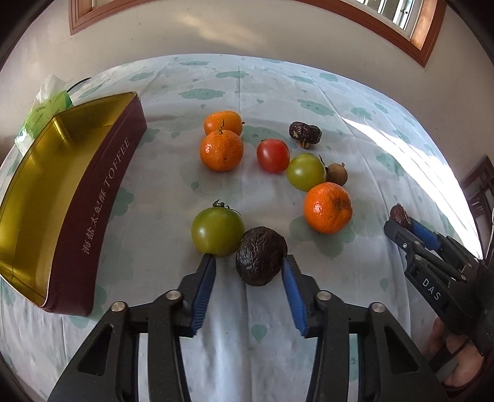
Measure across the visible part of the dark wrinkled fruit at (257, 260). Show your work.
Real span ≈ 3.9 cm
Opposite edges: (248, 284), (271, 229)
Apparent span = √((271 − 248)² + (284 − 229)²) = 60 px
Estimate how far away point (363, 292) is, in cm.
13.4
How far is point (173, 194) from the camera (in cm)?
16.0
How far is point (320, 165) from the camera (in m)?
0.156
